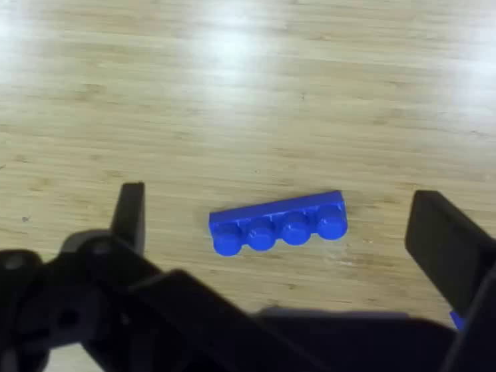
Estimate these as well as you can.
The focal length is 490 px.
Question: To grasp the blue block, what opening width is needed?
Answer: around 0.037 metres

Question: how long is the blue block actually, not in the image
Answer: around 0.124 metres

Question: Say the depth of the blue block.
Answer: around 0.453 metres

